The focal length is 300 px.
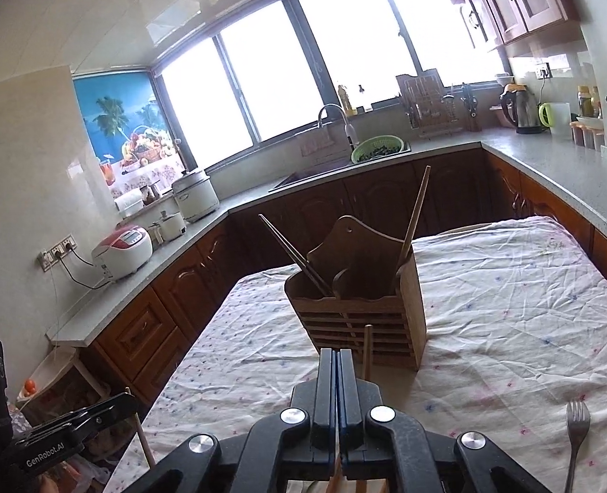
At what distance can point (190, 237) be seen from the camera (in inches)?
57.67

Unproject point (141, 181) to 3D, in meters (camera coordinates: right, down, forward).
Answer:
(-1.217, -0.515, 1.950)

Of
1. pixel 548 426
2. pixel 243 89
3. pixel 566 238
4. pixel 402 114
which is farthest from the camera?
pixel 243 89

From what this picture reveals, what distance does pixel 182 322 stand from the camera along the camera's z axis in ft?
4.089

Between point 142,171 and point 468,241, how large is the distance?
220.2cm

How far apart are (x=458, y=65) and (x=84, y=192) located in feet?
8.147

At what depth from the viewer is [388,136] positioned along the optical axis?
1.595m

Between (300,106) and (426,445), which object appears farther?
(300,106)

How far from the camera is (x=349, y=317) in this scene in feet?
1.079

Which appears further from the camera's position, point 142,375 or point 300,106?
point 300,106

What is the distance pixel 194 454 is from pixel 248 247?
1763 mm

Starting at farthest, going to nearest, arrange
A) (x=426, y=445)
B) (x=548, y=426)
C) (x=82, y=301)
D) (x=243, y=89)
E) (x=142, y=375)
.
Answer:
(x=243, y=89) → (x=82, y=301) → (x=142, y=375) → (x=548, y=426) → (x=426, y=445)

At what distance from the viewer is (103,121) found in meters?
1.642

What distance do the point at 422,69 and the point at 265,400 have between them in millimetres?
2111

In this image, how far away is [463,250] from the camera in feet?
1.664

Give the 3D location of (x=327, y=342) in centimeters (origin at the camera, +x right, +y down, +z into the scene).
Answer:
(3.0, 12.6, 37.5)

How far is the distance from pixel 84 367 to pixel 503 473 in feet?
4.271

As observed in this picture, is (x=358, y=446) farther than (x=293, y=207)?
No

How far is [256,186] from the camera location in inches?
86.73

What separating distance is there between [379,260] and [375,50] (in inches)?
78.38

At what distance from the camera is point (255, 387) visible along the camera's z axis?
0.399m

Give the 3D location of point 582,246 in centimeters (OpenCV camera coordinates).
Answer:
(59.7, -2.3, 42.6)

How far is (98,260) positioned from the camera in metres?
1.236
